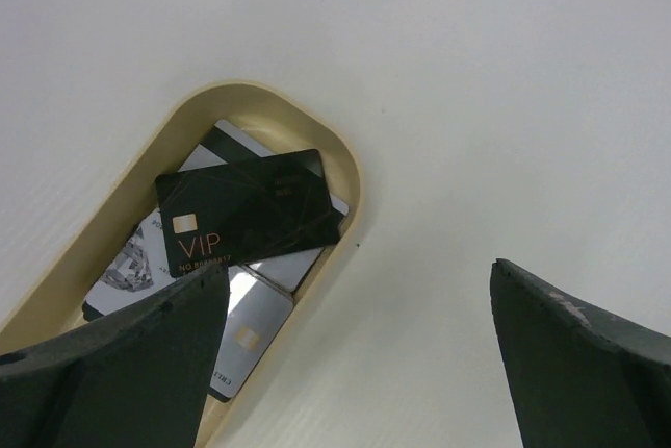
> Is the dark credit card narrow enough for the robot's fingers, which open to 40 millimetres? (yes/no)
No.
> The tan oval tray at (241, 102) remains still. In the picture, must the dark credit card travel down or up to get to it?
Up.
